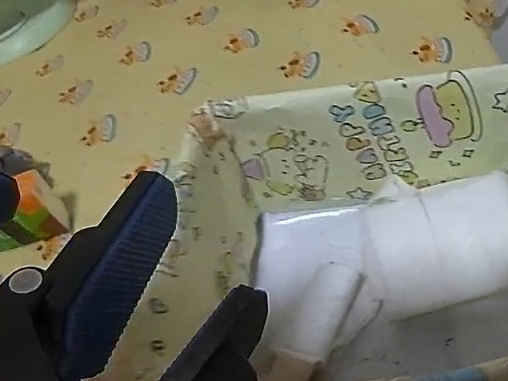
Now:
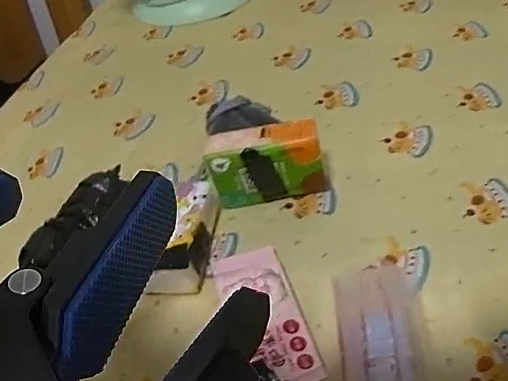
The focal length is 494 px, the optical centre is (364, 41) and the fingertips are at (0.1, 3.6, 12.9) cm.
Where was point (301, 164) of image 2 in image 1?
[28, 214]
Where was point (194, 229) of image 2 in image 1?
out of view
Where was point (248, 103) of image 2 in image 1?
[11, 152]
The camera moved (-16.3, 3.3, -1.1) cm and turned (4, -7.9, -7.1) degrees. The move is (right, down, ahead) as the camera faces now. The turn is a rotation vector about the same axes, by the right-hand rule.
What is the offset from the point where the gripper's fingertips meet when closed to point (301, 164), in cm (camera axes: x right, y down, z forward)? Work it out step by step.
In image 1: (28, 214)
Lens distortion: too large to triangulate
Estimated depth ~ 29.4 cm
Right of the camera ~ -3.9 cm
Down from the camera ~ 7.5 cm
From the fingertips = (right, down, depth) - fingertips = (-3.9, 7.5, 29.4) - (0.1, 3.6, 12.9) = (-4.0, 3.9, 16.5) cm
Would closing now pinch that exact spot? no
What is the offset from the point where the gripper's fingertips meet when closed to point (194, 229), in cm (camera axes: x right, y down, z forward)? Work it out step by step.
In image 1: out of view, so can't triangulate
Estimated depth ~ 26.2 cm
Right of the camera ~ -10.0 cm
Down from the camera ~ 11.0 cm
From the fingertips = (right, down, depth) - fingertips = (-10.0, 11.0, 26.2) - (0.1, 3.6, 12.9) = (-10.1, 7.4, 13.3) cm
Would closing now pinch that exact spot? no
